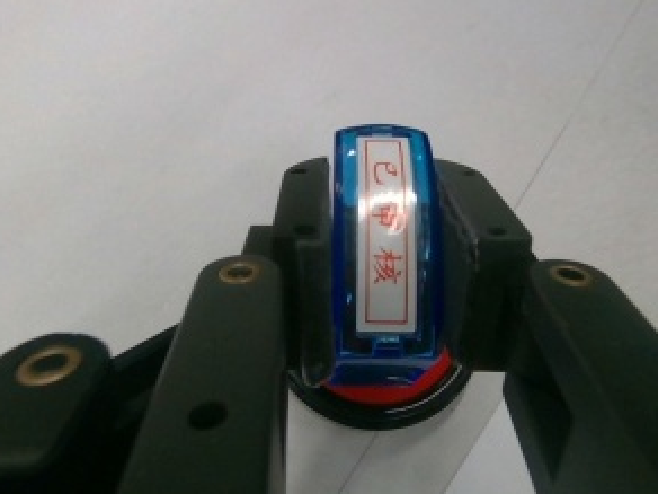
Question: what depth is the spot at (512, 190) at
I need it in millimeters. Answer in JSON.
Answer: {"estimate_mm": 188}

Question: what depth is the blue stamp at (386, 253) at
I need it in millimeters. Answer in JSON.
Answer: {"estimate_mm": 95}

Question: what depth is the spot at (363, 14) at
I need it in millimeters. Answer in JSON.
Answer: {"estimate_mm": 224}

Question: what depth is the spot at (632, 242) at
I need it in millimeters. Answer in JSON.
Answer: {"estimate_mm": 181}

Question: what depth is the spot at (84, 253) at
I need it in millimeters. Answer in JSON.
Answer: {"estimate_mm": 168}

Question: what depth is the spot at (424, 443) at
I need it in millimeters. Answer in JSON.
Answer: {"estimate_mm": 148}

